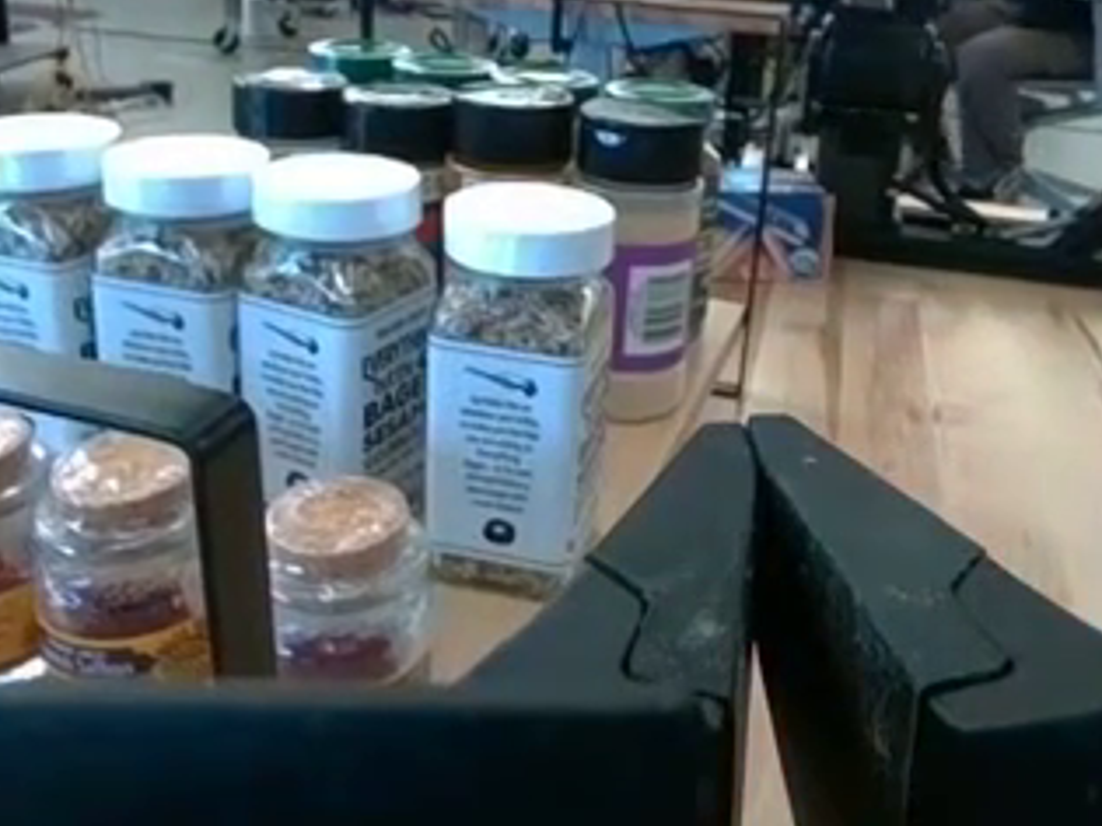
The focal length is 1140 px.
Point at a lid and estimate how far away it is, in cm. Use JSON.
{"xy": [526, 229], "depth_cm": 28.4}
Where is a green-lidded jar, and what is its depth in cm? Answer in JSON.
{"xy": [365, 64], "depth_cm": 46.0}
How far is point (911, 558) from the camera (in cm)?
7.4
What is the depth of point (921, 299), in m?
0.698
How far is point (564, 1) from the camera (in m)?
2.007
